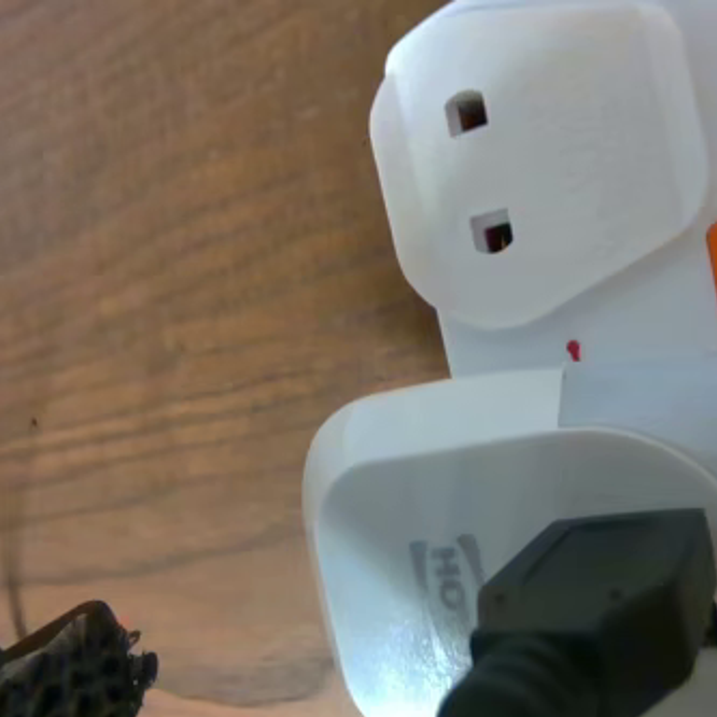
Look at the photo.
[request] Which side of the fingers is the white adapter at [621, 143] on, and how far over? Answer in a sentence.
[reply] Compared with the fingertips, the white adapter at [621, 143] sits off to the side by 2.3 cm to the right.
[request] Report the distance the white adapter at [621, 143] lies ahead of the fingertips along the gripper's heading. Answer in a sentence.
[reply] The fingertips would draw even with the white adapter at [621, 143] after a forward move of 2.9 cm.
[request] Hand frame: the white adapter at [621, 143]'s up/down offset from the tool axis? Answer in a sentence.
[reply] In the gripper's frame, the white adapter at [621, 143] sits relative to its pointing line, up or down, at 6.1 cm up.
